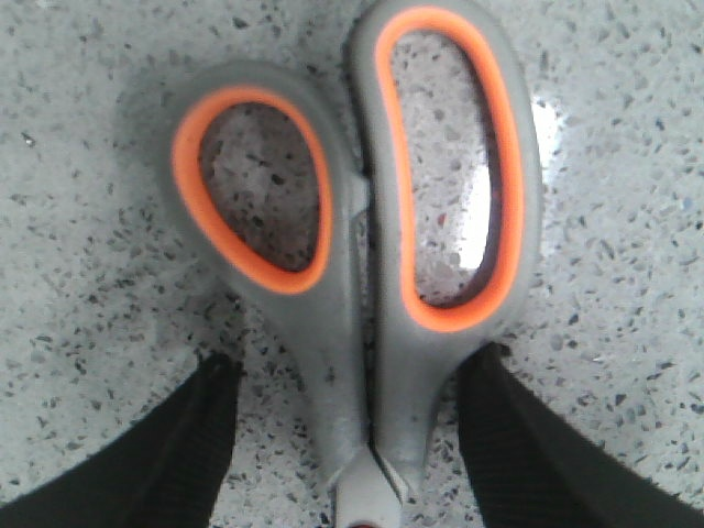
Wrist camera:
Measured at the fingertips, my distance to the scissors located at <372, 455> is 1.5 centimetres.
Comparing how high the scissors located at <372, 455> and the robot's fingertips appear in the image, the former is lower.
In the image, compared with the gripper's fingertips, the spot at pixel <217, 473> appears lower.
